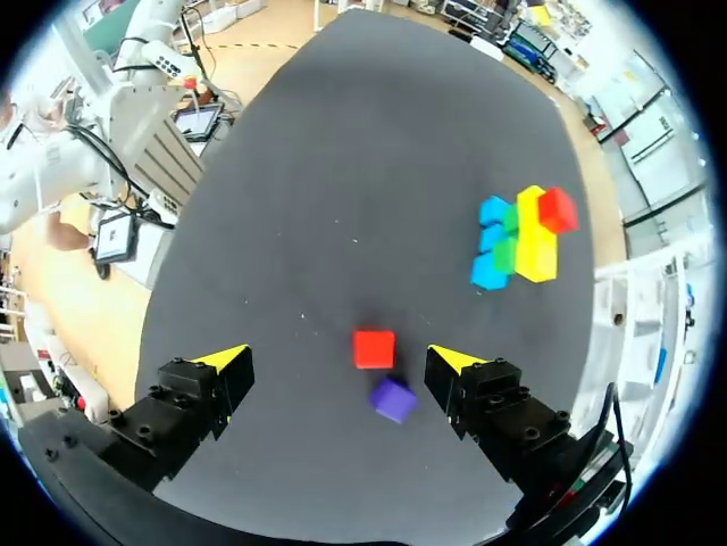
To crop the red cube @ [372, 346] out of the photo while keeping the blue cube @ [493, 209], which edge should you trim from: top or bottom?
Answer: bottom
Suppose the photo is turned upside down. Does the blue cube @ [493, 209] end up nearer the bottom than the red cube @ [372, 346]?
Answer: yes
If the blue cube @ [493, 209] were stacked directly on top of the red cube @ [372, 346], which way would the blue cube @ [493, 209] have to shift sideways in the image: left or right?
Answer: left
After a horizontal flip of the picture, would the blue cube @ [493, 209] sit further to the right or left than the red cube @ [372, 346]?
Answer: left
